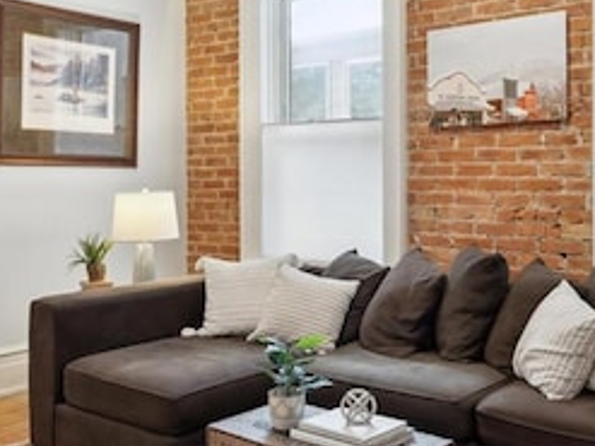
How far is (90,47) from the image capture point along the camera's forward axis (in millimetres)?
4881

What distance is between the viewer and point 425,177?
4110 millimetres

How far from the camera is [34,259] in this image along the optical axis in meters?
4.72

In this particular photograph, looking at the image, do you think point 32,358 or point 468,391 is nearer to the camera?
point 468,391

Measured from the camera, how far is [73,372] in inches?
135

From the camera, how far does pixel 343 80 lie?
15.1ft

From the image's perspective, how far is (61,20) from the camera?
4.72 m

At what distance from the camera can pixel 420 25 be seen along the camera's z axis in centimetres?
408

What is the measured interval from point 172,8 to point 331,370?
10.2 feet

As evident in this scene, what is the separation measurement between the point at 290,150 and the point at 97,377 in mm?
2015

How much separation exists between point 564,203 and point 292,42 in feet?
7.00

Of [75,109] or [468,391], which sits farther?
[75,109]

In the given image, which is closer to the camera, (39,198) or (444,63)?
(444,63)

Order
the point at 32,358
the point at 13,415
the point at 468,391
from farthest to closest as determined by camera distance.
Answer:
the point at 13,415 → the point at 32,358 → the point at 468,391

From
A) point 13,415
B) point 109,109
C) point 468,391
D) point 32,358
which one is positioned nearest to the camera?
point 468,391

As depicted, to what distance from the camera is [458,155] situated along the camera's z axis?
13.0 feet

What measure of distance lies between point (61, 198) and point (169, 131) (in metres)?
0.92

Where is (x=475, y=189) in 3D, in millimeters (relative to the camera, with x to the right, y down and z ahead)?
(920, -179, 3902)

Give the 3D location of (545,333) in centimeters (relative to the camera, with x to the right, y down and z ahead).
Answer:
(94, 41, 288)

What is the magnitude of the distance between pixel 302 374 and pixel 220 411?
68 cm

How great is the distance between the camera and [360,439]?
7.73ft

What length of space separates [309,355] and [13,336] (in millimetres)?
2638

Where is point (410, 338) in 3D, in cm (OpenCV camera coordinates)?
(51, 51, 345)
